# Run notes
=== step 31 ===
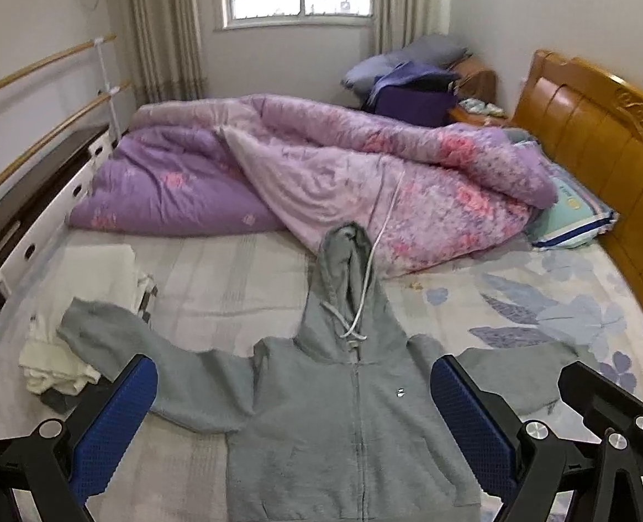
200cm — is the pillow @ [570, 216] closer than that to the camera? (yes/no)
Yes.
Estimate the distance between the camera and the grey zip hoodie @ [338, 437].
Roughly 56.6cm.
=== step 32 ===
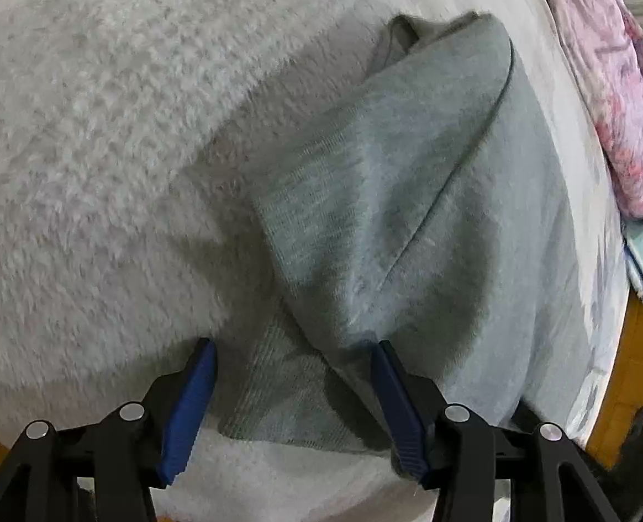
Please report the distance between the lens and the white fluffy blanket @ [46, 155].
Roughly 6.9cm.
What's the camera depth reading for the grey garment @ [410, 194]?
Roughly 11.8cm.
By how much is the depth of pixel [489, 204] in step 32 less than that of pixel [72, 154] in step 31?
158.4cm.
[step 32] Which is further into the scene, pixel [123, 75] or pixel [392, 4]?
Pixel [392, 4].
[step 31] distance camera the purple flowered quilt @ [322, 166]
Roughly 100.3cm.
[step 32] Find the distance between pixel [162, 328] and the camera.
Roughly 9.3cm.
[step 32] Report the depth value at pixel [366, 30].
Roughly 13.0cm.
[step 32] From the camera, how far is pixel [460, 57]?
Roughly 11.3cm.
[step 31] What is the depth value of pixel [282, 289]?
Roughly 83.5cm.
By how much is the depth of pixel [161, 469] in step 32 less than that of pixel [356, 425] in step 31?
52.5cm.
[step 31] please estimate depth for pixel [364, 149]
Roughly 113.9cm.
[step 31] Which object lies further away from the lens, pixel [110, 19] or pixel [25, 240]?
Pixel [110, 19].
